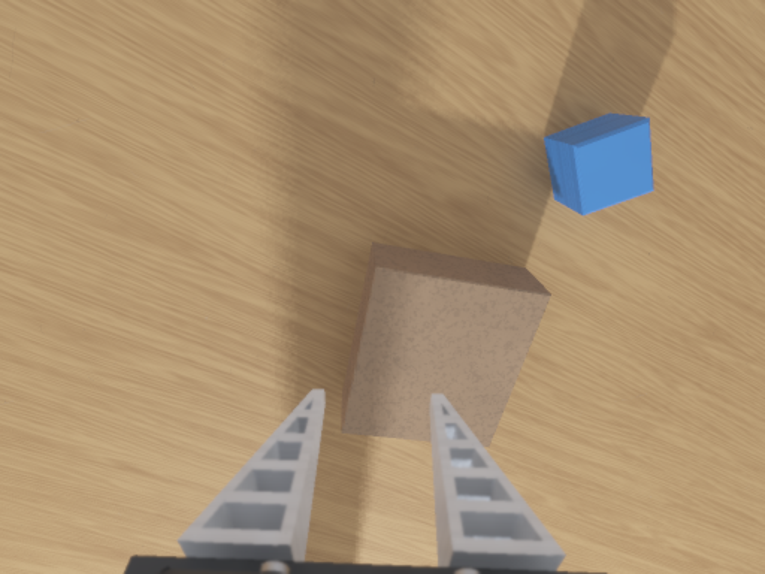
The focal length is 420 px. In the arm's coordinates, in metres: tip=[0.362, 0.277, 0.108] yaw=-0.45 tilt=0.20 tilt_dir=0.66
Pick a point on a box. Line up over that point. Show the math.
Box: at (437, 341)
Where the gripper would land: (363, 250)
Error right in the image ≈ 0.037 m
Error up in the image ≈ -0.037 m
Image right, in the arm's axes = (cos(yaw), sin(yaw)) = (cos(-0.45), sin(-0.45)) = (0.900, -0.435)
Image up, in the arm's axes = (-sin(yaw), cos(yaw)) = (0.435, 0.900)
Move = error right * image right + error up * image up = 0.037 * (0.900, -0.435) + (-0.037) * (0.435, 0.900) = (0.017, -0.049) m
New position = tip + move = (0.362, 0.277) + (0.017, -0.049) = (0.379, 0.228) m
Distance to move = sqrt(0.017^2 + (-0.049)^2) = 0.052 m
Lined up before the move (within 0.02 m)? 0.052 >= 0.02, so no
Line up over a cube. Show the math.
Cube: at (601, 162)
Where the gripper would land: (363, 250)
Error right in the image ≈ 0.103 m
Error up in the image ≈ 0.055 m
Image right, in the arm's axes = (cos(yaw), sin(yaw)) = (cos(-0.45), sin(-0.45)) = (0.900, -0.435)
Image up, in the arm's axes = (-sin(yaw), cos(yaw)) = (0.435, 0.900)
Move = error right * image right + error up * image up = 0.103 * (0.900, -0.435) + 0.055 * (0.435, 0.900) = (0.117, 0.005) m
New position = tip + move = (0.362, 0.277) + (0.117, 0.005) = (0.479, 0.282) m
Distance to move = sqrt(0.117^2 + 0.005^2) = 0.117 m
Lined up before the move (within 0.02 m)? 0.117 >= 0.02, so no
